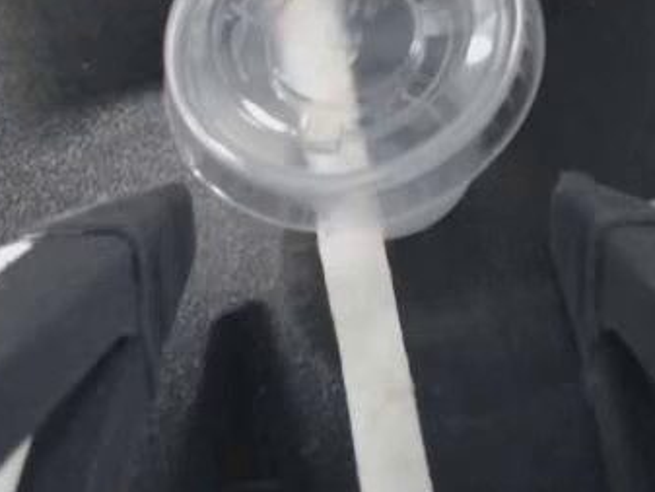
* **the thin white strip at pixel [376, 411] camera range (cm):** 16.4
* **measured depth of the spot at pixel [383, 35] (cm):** 15.3
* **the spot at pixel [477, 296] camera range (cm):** 16.7
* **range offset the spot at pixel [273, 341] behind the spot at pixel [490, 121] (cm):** 2.3
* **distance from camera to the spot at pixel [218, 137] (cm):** 14.8
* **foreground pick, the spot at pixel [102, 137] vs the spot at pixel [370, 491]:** spot at pixel [370, 491]
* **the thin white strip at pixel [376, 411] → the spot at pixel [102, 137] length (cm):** 6.2
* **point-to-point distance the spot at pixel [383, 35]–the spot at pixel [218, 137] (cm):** 2.4
